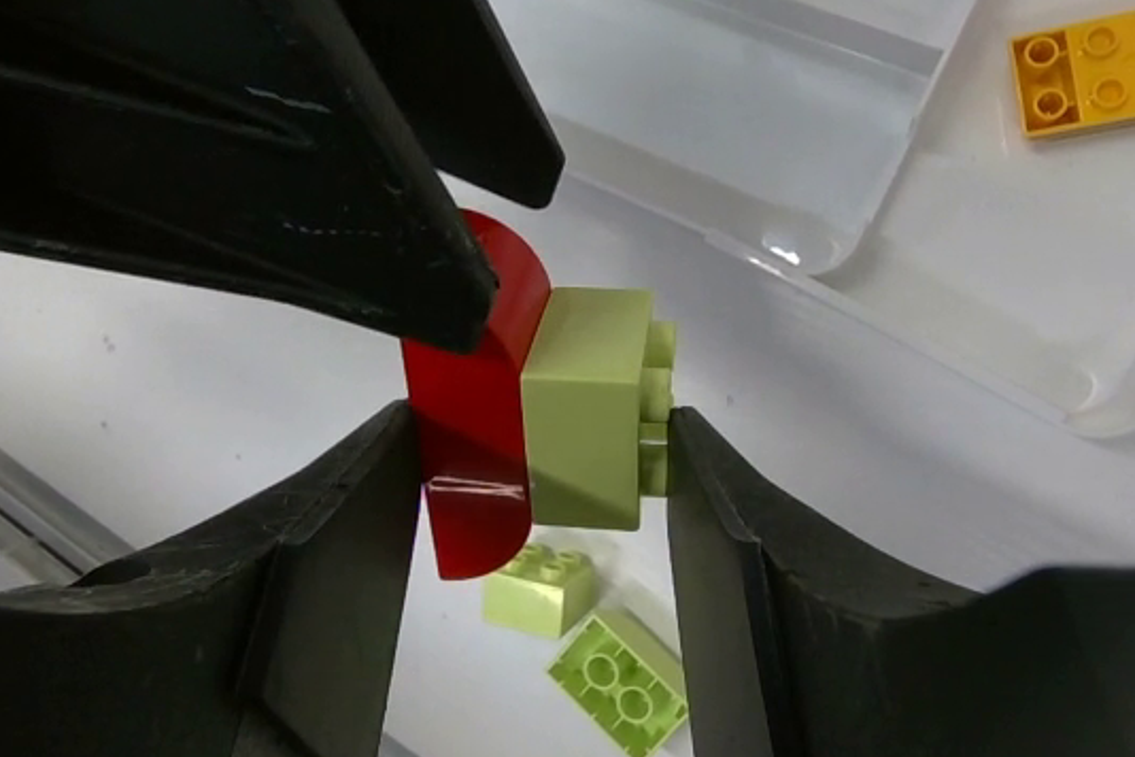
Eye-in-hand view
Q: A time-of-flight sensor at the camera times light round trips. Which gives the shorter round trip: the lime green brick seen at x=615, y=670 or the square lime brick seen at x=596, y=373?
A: the square lime brick
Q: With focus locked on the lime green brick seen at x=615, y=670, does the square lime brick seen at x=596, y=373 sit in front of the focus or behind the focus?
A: in front of the focus
